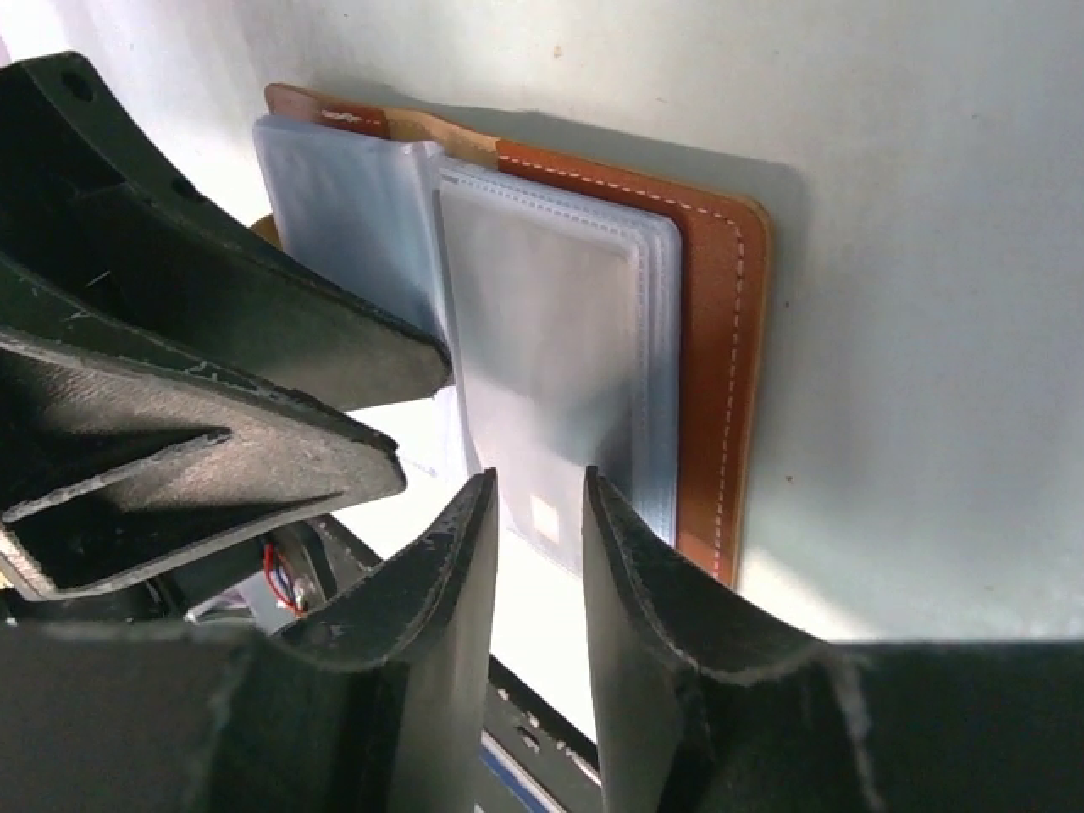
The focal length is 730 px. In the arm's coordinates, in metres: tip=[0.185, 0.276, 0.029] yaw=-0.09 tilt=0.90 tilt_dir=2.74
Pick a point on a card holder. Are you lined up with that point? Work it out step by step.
Card holder: pixel (722, 221)
Where the gripper would land if it went straight down: (584, 463)
Gap right in the picture ~ 0.022 m
Gap up in the picture ~ 0.060 m
Picture right, in the arm's axes = (cos(yaw), sin(yaw)) = (cos(-0.09), sin(-0.09)) = (0.996, -0.090)
Picture up, in the arm's axes = (-sin(yaw), cos(yaw)) = (0.090, 0.996)
Move = gap right * picture right + gap up * picture up = 0.022 * (0.996, -0.090) + 0.060 * (0.090, 0.996) = (0.027, 0.058) m
Goal = tip + move = (0.185, 0.276) + (0.027, 0.058) = (0.212, 0.334) m
Distance to move = sqrt(0.027**2 + 0.058**2) = 0.064 m
Lined up (within 0.02 m)? 0.064 >= 0.02, so no
